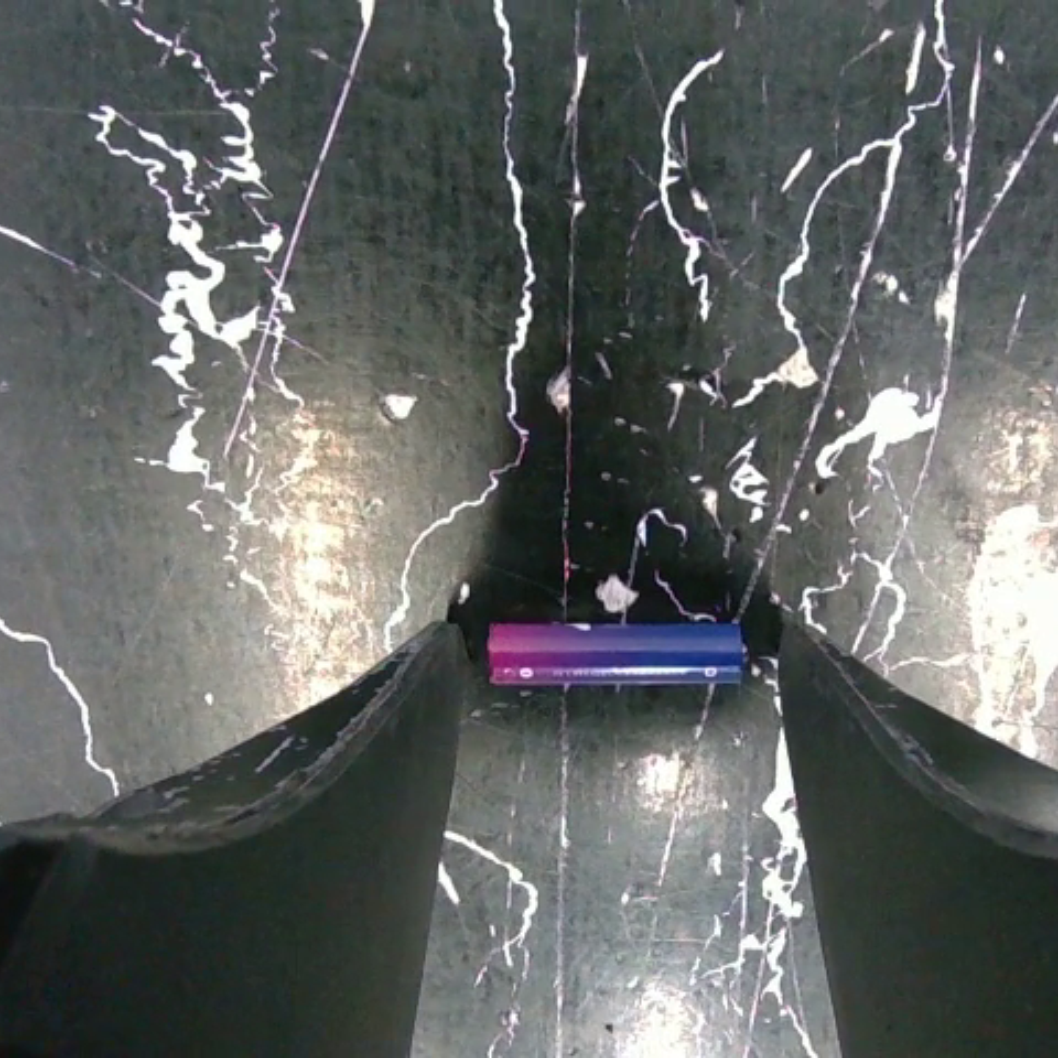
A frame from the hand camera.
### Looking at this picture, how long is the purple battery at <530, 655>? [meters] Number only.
0.043

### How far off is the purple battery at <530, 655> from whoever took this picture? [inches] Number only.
5.7

